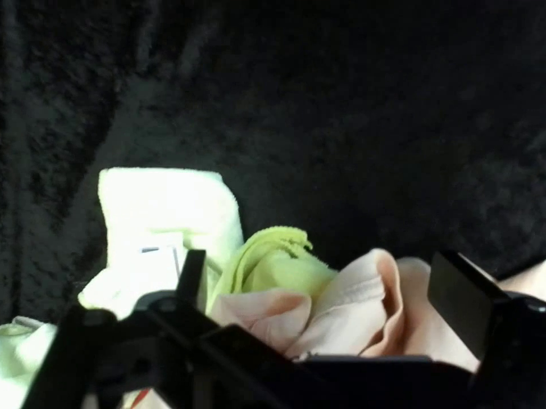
Question: What's the 3D distance the pale towel near column 168, row 198 to the point at column 475, row 186 (inches)? Leave out the unit.
Answer: 7.9

Question: Can you tell how far the pale towel near column 168, row 198 is from the camera (inches)? Leave out the unit.
Answer: 10.7

Question: Depth check: which is nearer the camera, the point at column 475, row 186 or the point at column 530, row 311?
Answer: point at column 530, row 311

Question: In this picture, how far from the camera is the point at column 281, row 144 (inches)? Leave out the unit.
Answer: 11.2

Question: How far from the camera would you say the point at column 269, row 146 is (inches)? Leave out the unit.
Answer: 11.2

